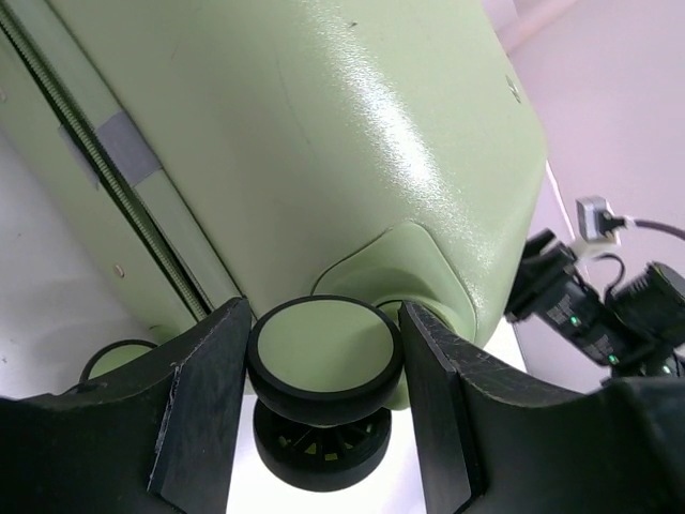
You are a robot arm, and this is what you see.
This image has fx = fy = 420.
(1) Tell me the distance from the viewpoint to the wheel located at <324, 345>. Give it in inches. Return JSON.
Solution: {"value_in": 5.6}
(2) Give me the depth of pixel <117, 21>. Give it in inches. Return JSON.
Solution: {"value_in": 7.2}
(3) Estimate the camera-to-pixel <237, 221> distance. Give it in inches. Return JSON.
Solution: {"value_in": 7.6}
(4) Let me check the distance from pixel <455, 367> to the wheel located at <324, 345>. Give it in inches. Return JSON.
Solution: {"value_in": 2.5}
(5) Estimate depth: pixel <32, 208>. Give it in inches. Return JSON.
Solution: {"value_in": 11.1}
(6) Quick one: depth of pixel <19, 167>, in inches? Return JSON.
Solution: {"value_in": 11.2}
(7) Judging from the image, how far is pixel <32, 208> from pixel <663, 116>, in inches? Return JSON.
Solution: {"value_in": 36.4}
